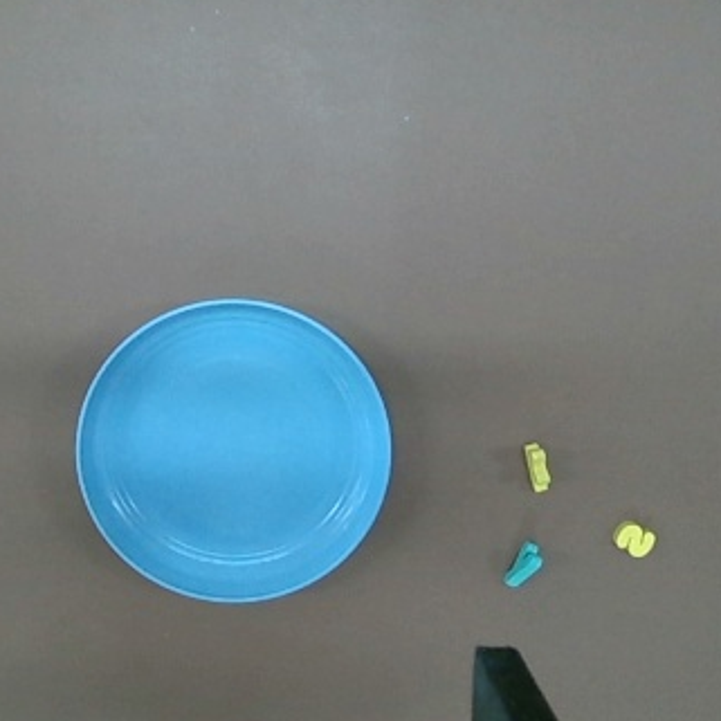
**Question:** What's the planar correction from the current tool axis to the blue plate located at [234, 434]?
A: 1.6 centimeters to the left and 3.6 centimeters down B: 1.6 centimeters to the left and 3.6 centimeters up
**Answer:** A

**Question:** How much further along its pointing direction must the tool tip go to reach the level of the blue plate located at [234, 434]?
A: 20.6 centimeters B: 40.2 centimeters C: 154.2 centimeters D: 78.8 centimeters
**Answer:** B

